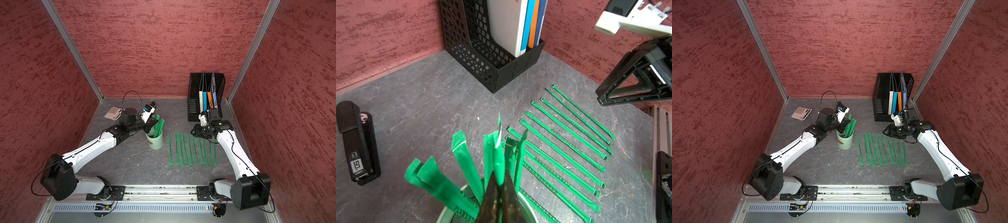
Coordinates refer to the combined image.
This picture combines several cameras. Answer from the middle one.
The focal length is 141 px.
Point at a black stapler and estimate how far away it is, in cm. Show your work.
Position in the image: (357, 142)
Edges: (349, 100), (370, 181)
Apparent size = sqrt((370 - 349)**2 + (181 - 100)**2) = 84 px
True size ~ 15.1 cm
Depth = focal length * true size / apparent size = 141 * 15.1 / 84 = 25.3 cm
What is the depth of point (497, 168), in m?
0.083
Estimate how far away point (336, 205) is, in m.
0.232
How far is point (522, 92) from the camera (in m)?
0.460
